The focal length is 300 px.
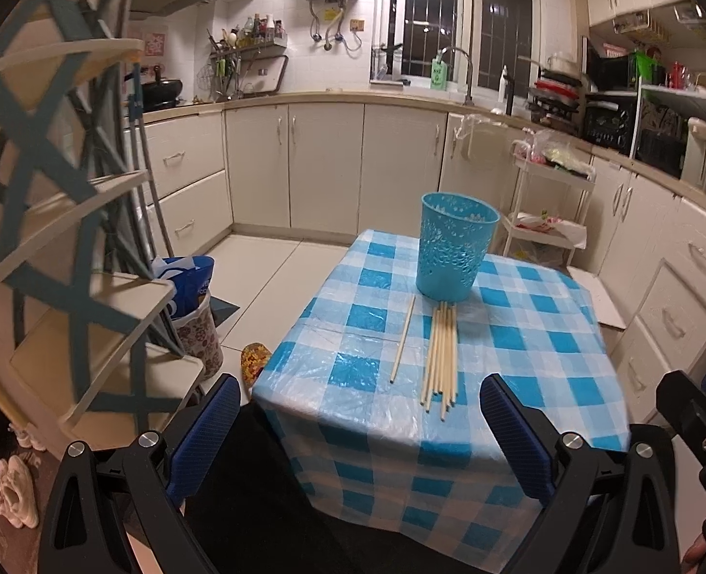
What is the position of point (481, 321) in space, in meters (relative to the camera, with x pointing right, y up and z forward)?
(0.210, -0.056, 0.454)

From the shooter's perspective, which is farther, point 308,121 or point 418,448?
point 308,121

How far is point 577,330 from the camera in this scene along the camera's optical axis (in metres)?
0.427

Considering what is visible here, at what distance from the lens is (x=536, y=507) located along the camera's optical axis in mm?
274

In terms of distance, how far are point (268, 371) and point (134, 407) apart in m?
0.189

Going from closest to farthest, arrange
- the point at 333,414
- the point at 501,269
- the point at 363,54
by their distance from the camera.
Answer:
the point at 333,414
the point at 501,269
the point at 363,54

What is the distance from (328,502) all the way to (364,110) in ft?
4.614

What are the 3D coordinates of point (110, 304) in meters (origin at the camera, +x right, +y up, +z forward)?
(-0.346, -0.022, 0.320)

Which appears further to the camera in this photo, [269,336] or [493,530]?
[269,336]

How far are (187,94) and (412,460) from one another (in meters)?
2.317

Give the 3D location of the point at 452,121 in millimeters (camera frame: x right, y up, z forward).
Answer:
(428, 721, 1105)

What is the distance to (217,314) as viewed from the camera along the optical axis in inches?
41.27

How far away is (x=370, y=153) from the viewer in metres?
1.288

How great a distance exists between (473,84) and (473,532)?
2.110 metres

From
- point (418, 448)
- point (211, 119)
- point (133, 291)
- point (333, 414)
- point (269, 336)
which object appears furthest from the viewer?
point (211, 119)

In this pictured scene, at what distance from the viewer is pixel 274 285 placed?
126.4 centimetres

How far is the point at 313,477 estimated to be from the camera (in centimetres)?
41.2

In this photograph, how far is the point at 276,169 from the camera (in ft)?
4.647

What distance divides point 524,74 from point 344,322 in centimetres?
200.0

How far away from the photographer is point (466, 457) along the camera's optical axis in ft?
0.863

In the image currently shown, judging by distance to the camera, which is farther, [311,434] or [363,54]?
[363,54]

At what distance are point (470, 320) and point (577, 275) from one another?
0.868 meters

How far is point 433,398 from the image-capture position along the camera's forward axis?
327 mm
